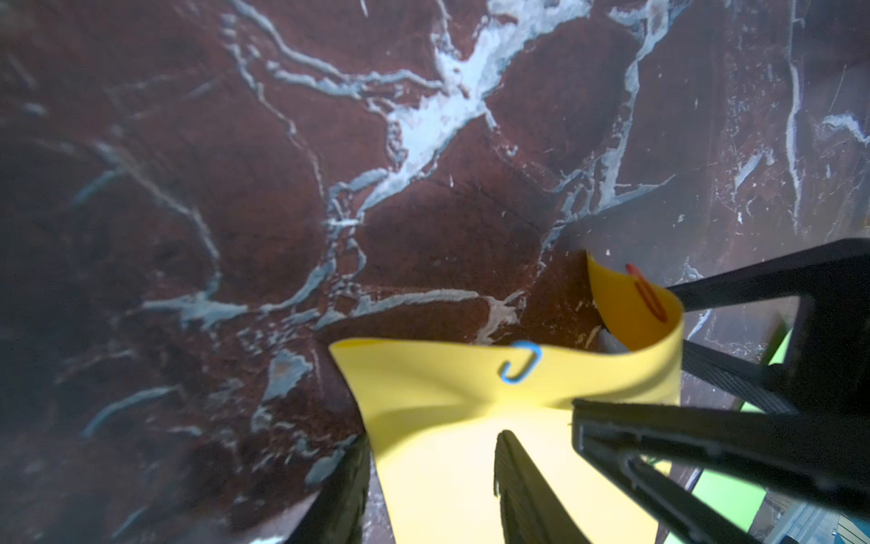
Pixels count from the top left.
Input: Is the yellow paper sheet at <447, 391> inside 3 centimetres of the manipulator's finger tips?
Output: Yes
